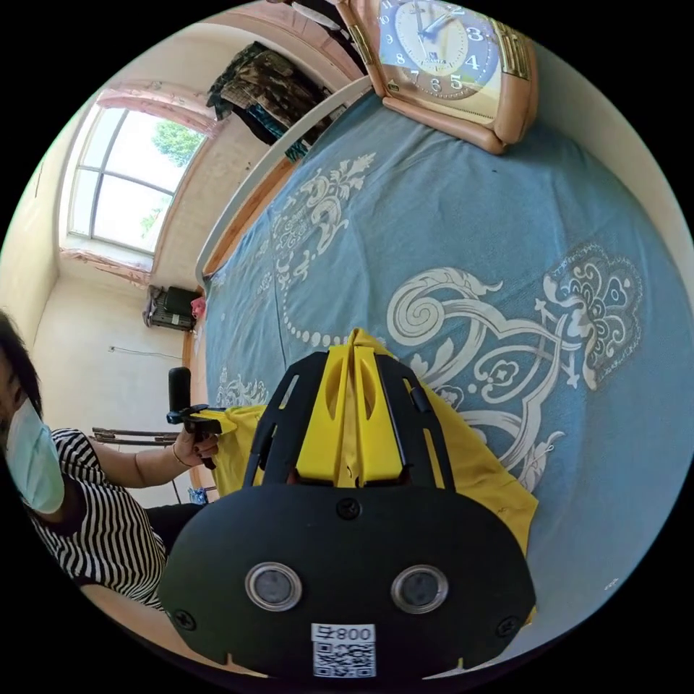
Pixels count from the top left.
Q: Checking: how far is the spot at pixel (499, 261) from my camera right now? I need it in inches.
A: approx. 6.1 inches
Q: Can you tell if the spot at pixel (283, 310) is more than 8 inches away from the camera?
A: yes
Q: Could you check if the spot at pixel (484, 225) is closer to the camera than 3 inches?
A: no
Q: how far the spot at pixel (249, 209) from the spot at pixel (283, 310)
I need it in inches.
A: approx. 120.0 inches
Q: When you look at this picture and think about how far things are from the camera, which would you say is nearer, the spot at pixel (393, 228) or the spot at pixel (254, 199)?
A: the spot at pixel (393, 228)
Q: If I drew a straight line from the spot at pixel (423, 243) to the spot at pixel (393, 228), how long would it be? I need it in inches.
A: approx. 2.1 inches
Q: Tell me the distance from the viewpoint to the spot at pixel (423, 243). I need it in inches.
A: approx. 8.1 inches
